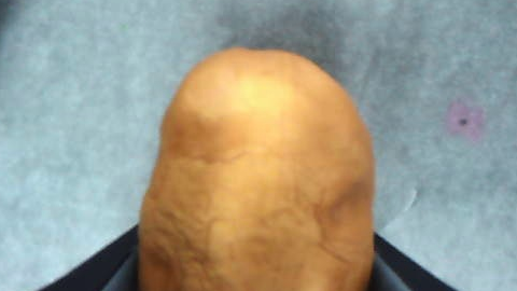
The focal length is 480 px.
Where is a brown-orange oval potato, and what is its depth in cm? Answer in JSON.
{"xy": [256, 217], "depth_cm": 8.8}
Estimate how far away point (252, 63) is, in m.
0.100
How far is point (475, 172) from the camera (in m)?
0.144
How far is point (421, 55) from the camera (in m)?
0.142
